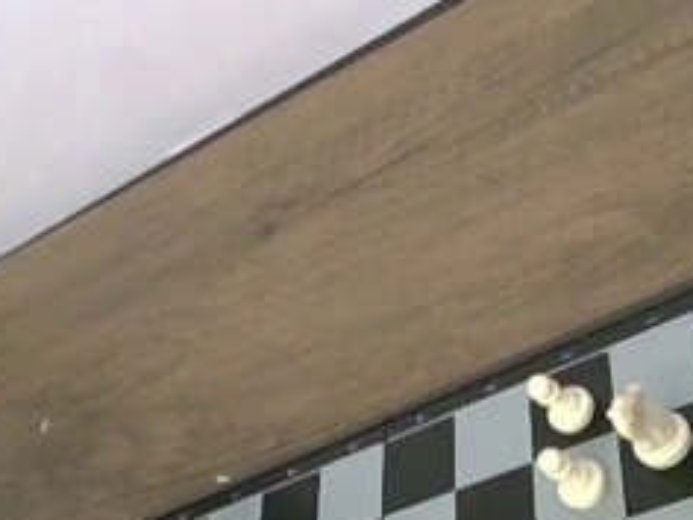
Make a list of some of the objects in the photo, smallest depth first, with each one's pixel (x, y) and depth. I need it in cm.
white chess piece: [659, 436]; 33.8 cm
white chess piece: [582, 486]; 35.4 cm
white chess piece: [571, 409]; 37.1 cm

